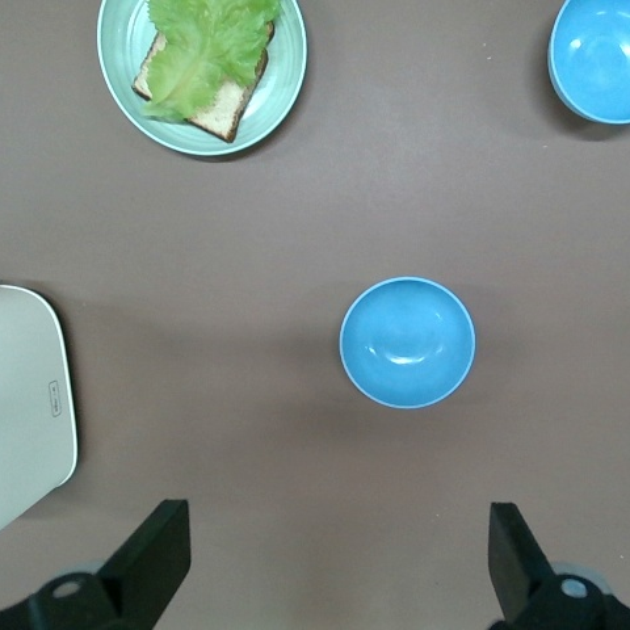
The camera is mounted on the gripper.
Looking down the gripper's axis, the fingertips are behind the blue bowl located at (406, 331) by 39.2cm.
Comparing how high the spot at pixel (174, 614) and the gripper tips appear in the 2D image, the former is lower.
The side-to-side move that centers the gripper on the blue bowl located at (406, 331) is 4.4cm to the right.
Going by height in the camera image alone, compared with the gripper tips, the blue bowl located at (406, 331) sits higher.
